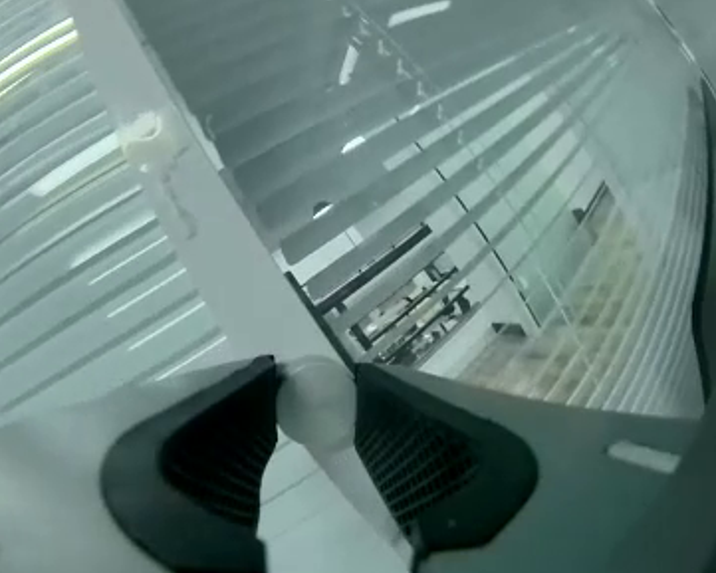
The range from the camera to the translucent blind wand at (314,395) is 11.1 cm.
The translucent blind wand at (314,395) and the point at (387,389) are 3.4 cm apart.
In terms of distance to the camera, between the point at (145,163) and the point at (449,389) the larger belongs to the point at (145,163).
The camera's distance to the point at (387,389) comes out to 8.9 cm.
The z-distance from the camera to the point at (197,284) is 12.4 cm.
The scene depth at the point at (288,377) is 10.8 cm.
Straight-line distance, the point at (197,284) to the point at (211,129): 9.4 cm.
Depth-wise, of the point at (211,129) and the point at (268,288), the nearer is the point at (268,288).
